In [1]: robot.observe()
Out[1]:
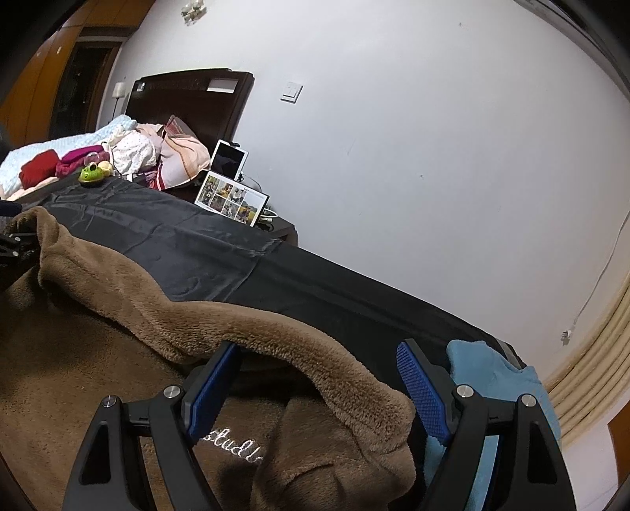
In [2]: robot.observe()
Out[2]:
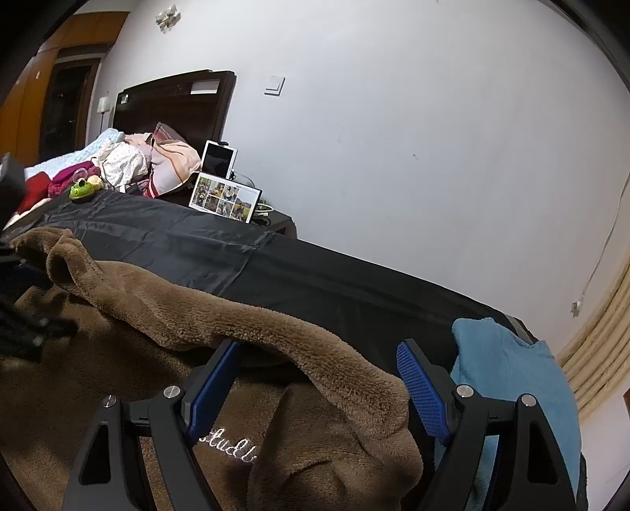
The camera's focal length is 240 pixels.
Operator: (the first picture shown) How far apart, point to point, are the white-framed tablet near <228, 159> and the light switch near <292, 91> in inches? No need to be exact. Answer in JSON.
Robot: {"result_in": 16}
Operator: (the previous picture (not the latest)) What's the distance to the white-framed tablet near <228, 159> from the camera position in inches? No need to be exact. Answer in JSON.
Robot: {"result_in": 33}
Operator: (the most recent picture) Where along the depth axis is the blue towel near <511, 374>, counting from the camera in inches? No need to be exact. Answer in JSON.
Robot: {"result_in": 8}
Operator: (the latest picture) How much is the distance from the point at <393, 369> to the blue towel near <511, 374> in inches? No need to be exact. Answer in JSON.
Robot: {"result_in": 6}
